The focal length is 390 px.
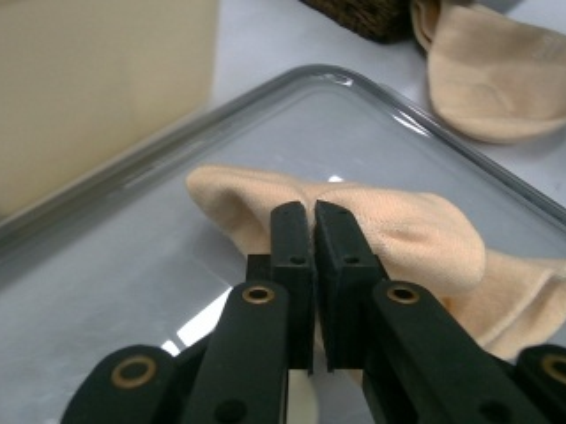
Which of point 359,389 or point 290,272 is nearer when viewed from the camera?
point 290,272

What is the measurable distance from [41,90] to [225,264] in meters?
0.080

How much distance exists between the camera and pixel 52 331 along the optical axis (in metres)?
0.119

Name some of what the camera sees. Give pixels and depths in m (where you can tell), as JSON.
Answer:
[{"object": "clear glass tray", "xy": [425, 124]}, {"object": "peach sock", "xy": [414, 230], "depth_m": 0.095}]

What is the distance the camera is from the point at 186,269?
137mm

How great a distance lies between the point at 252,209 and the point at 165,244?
0.174 feet

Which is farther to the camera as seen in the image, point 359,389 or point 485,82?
point 485,82

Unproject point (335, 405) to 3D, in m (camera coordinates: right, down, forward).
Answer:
(0.016, 0.059, 0.117)

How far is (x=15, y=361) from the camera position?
4.45 inches

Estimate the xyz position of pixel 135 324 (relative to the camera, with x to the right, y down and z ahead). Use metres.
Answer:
(-0.049, 0.037, 0.124)

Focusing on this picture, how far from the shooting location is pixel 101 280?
131 mm

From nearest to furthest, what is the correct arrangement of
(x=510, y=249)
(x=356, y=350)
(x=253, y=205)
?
(x=356, y=350)
(x=253, y=205)
(x=510, y=249)

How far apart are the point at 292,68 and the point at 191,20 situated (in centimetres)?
8.2

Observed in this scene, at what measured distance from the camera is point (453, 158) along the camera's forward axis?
7.39 inches

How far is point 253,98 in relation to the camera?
0.621 ft

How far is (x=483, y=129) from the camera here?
186mm

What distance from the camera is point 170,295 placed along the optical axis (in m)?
0.131

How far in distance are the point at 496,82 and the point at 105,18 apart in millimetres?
194
